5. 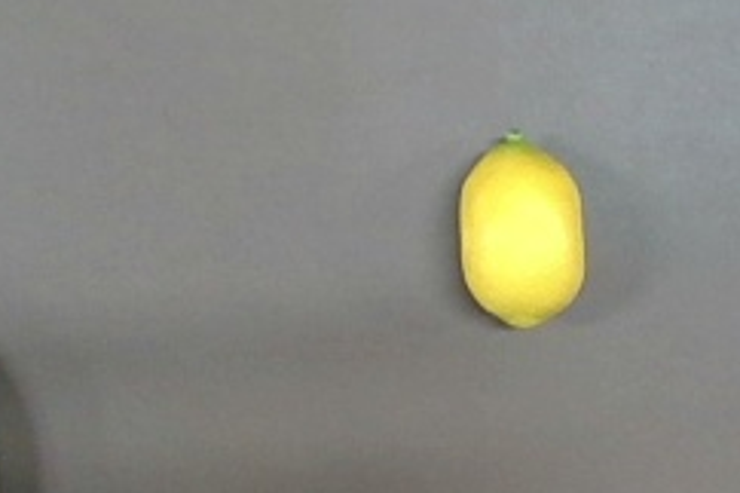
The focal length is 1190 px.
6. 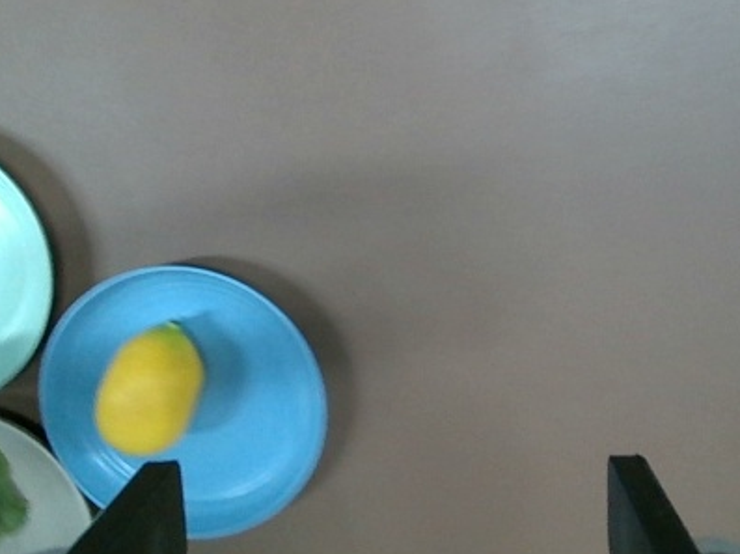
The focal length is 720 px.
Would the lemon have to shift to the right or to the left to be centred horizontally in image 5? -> Left
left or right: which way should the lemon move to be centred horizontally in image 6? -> Right
